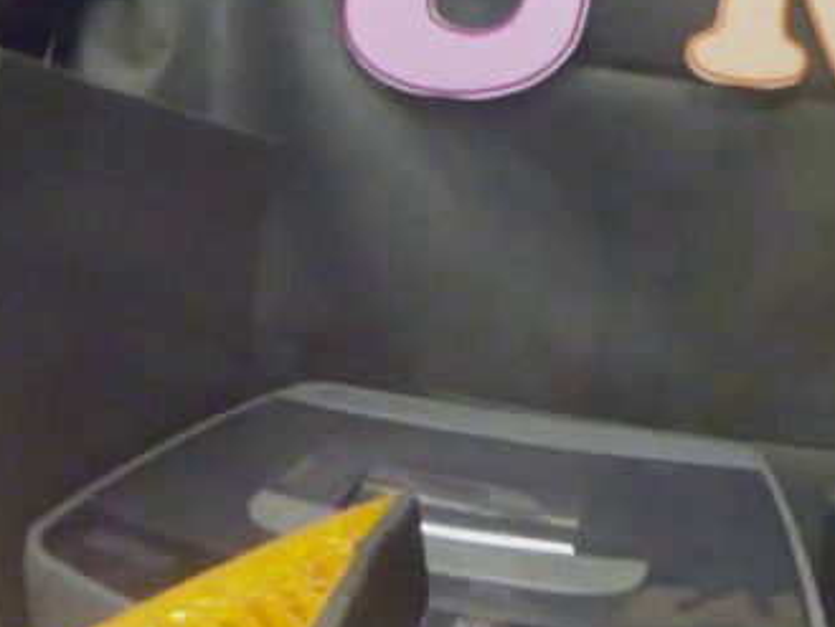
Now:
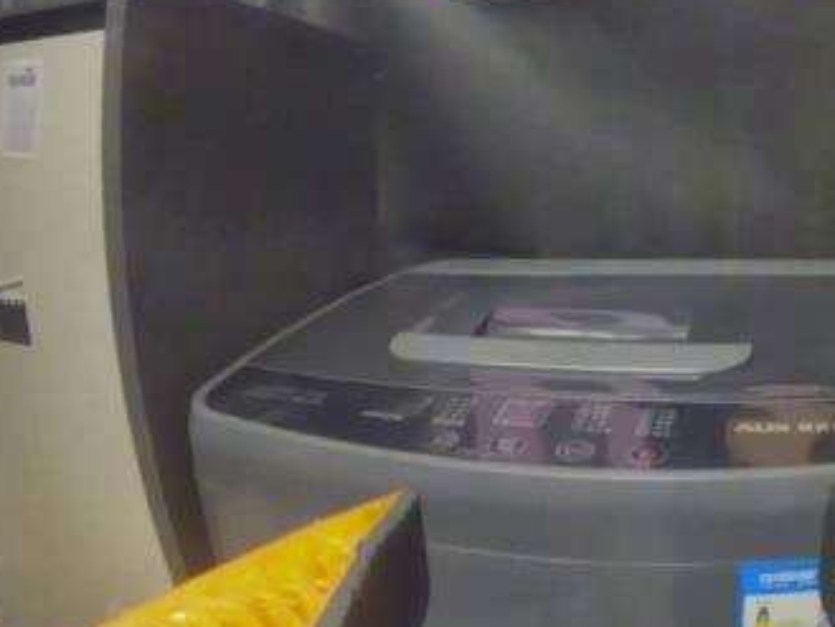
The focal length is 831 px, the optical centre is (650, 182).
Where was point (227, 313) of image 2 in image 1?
[72, 433]
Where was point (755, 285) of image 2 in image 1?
[650, 470]
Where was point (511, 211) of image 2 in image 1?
[397, 327]
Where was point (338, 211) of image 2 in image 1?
[204, 327]
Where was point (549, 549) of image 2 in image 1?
out of view
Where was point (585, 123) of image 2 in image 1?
[483, 248]
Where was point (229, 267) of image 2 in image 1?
[75, 392]
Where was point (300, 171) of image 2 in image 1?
[168, 283]
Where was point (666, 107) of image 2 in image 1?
[573, 245]
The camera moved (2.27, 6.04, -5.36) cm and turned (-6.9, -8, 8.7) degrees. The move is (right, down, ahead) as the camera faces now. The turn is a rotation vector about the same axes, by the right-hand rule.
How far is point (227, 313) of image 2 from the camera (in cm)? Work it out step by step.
Same point in image 1: (72, 433)
Lens distortion: too large to triangulate
Estimated depth ~ 43.2 cm
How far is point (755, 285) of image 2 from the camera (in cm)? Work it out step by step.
Same point in image 1: (650, 470)
Lens distortion: too large to triangulate
Estimated depth ~ 55.4 cm
